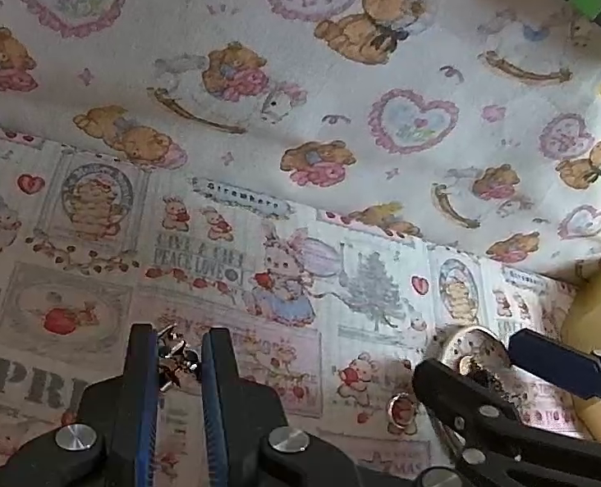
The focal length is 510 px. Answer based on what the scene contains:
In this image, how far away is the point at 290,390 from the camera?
0.175 metres

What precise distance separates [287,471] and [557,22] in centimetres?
16.4

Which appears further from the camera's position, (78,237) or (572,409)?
(572,409)

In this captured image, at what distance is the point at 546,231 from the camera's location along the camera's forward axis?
0.254m

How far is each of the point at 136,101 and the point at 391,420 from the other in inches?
6.17

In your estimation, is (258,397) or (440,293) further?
(440,293)

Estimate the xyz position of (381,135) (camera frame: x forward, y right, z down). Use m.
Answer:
(0.196, 0.033, -0.042)

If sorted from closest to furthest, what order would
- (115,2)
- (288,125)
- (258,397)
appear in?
(258,397) → (115,2) → (288,125)

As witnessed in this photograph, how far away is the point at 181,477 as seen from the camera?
0.140m

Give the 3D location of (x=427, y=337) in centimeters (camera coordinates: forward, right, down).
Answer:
(22.2, 5.9, 4.2)

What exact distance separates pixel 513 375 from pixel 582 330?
6.3cm

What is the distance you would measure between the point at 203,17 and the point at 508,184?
0.156 metres

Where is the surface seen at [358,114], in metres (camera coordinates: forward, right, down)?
(0.186, 0.023, -0.048)

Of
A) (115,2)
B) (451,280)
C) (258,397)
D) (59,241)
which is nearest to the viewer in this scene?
(258,397)

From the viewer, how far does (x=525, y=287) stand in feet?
0.892

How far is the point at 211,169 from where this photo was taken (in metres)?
0.205

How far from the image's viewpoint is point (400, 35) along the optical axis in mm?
156

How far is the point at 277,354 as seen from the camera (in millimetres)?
182

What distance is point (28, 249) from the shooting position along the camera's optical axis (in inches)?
6.17

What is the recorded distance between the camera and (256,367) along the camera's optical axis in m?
0.173

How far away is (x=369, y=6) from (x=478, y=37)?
1.64 inches

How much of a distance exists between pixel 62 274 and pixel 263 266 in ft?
0.253

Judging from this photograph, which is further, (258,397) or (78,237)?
(78,237)
